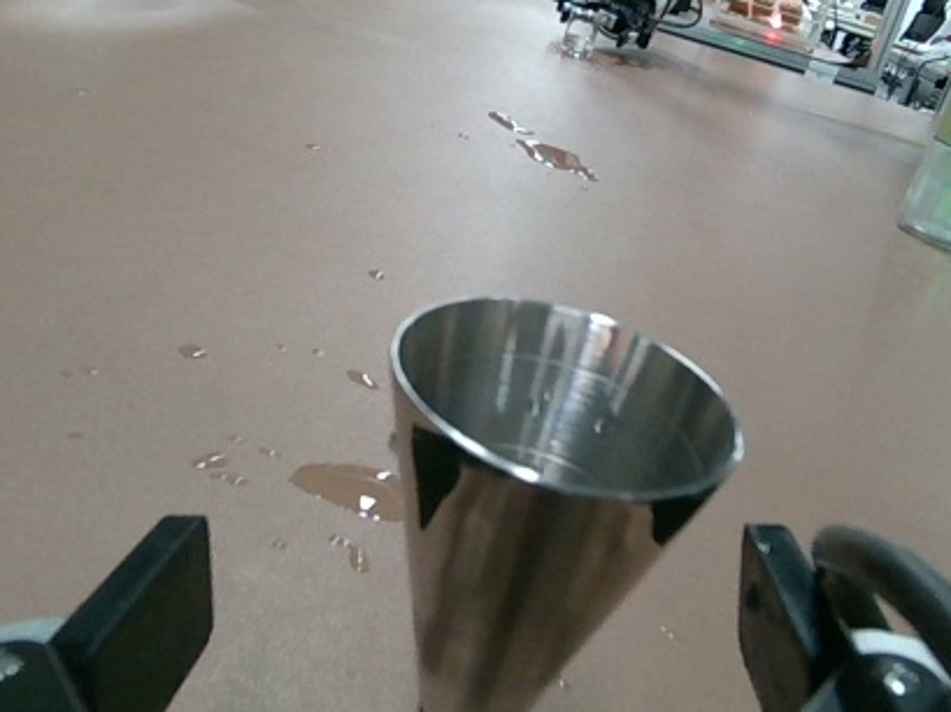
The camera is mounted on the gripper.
Q: How distant is the jigger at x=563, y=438 from the gripper fingertips? Give it in cm.
A: Roughly 4.3 cm.
